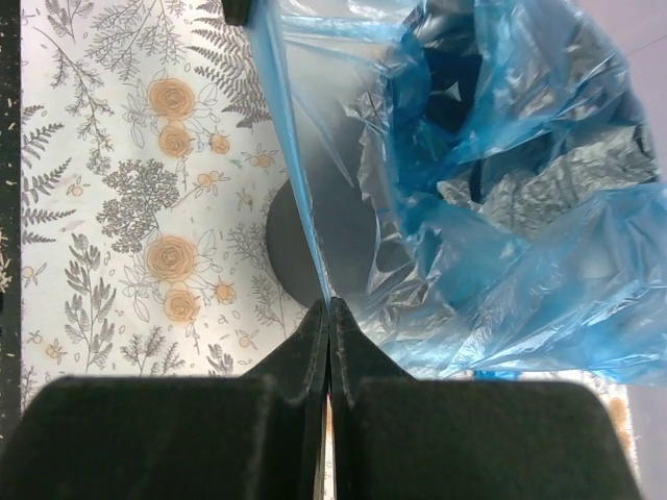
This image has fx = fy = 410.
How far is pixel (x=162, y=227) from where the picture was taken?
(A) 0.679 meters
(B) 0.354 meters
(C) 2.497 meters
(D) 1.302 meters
(B)
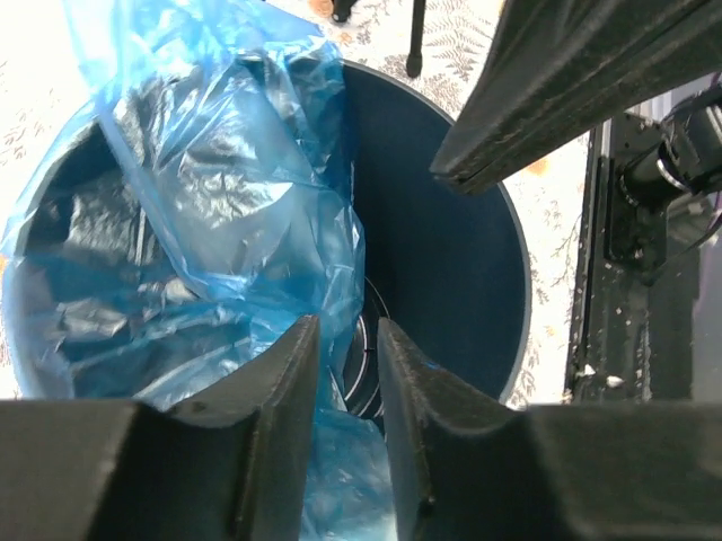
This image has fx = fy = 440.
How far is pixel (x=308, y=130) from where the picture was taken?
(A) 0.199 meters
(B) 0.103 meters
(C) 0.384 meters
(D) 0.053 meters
(A)
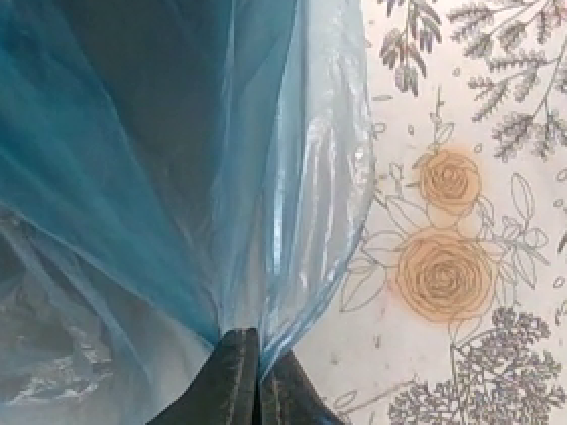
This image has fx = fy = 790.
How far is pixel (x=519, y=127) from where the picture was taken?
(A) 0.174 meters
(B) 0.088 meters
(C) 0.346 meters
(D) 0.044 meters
(C)
